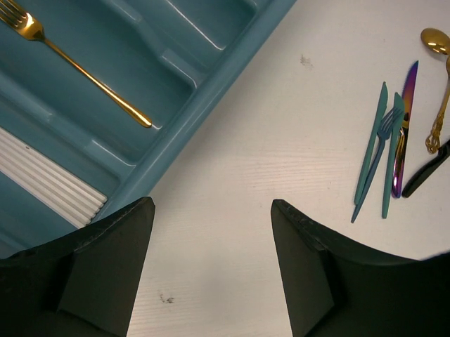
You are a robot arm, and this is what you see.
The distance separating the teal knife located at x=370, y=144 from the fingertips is 32.7cm.
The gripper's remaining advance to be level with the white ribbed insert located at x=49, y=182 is 9.2cm.
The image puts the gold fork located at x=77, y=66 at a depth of 29.6cm.
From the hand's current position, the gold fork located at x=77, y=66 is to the left.
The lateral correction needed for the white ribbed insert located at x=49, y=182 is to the left.
